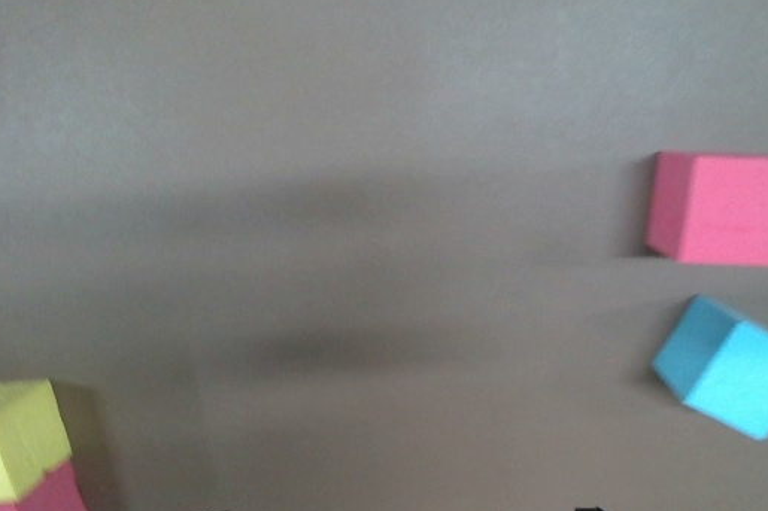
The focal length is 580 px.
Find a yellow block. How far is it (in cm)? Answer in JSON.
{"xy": [14, 431], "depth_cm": 39.4}
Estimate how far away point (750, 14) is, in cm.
33.9
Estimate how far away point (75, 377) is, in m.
0.427
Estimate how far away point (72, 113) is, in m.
0.369
